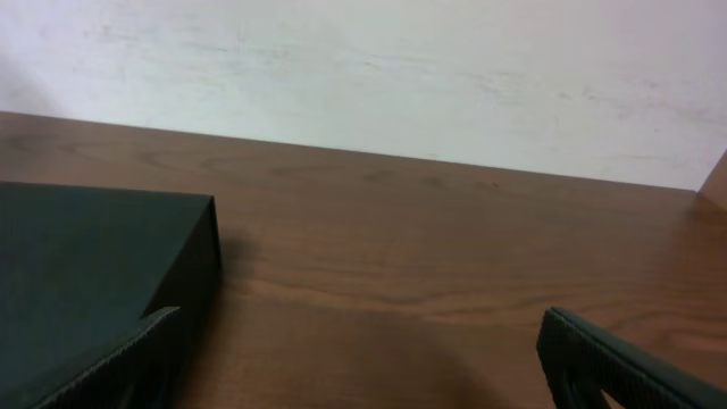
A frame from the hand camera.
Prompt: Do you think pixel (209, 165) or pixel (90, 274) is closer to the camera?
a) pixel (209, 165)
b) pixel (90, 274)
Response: b) pixel (90, 274)

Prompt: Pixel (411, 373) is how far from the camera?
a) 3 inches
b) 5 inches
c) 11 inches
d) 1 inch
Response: c) 11 inches

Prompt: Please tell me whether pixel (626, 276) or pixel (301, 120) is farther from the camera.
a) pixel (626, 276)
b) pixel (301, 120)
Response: b) pixel (301, 120)

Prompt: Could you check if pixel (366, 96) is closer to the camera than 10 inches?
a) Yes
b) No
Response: b) No

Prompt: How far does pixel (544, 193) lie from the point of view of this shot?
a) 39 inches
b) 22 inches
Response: b) 22 inches

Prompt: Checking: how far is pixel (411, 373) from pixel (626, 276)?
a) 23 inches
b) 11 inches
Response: b) 11 inches

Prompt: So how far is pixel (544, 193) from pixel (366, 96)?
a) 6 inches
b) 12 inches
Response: b) 12 inches

